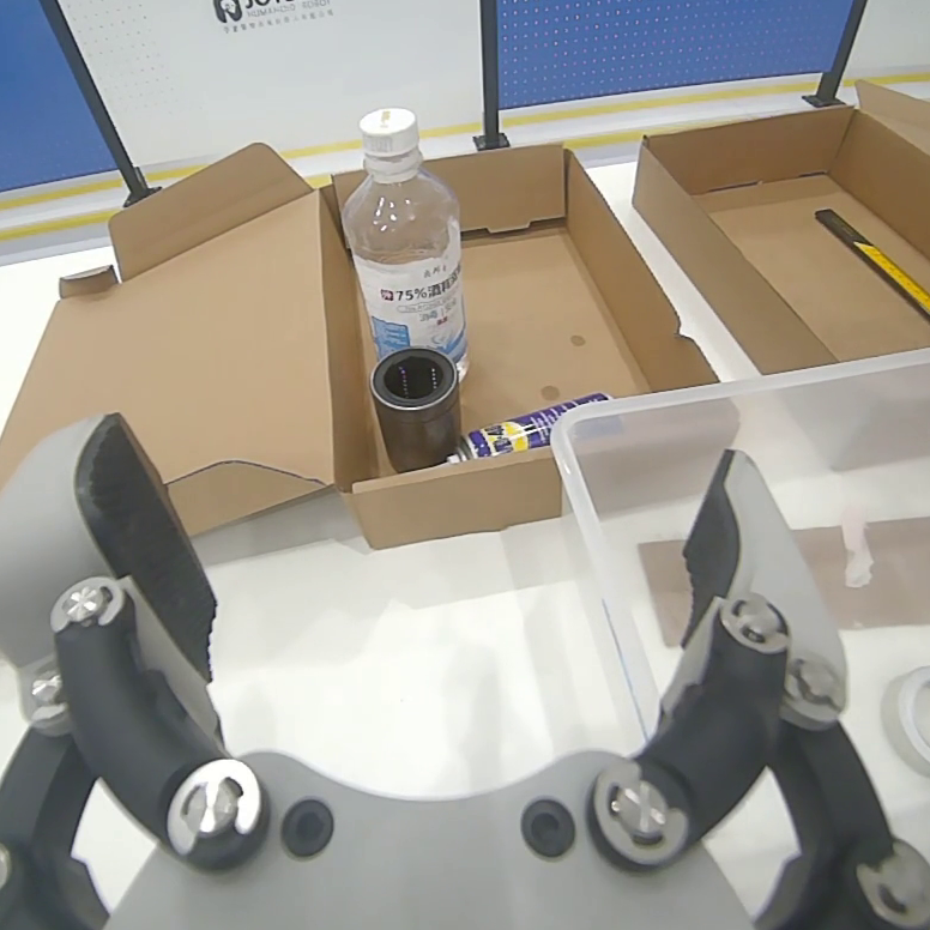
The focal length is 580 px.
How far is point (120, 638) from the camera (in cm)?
8.1
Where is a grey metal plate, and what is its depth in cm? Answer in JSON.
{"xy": [415, 916], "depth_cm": 5.4}
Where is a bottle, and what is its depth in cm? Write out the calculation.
Location: (405, 271)
Edge pixels: (388, 108), (413, 347)
Apparent size = sqrt((413 - 388)^2 + (347 - 108)^2) = 240 px
True size ≈ 13.4 cm
Distance = focal length * true size / apparent size = 580 * 13.4 / 240 = 32.4 cm
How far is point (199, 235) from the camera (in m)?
0.500
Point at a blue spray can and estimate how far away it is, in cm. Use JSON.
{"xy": [518, 434], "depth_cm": 33.0}
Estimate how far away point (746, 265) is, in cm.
37.4
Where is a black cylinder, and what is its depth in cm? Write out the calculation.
Location: (415, 414)
Edge pixels: (376, 415), (460, 400)
Apparent size = sqrt((460 - 376)^2 + (415 - 400)^2) = 85 px
True size ≈ 4.8 cm
Distance = focal length * true size / apparent size = 580 * 4.8 / 85 = 32.8 cm
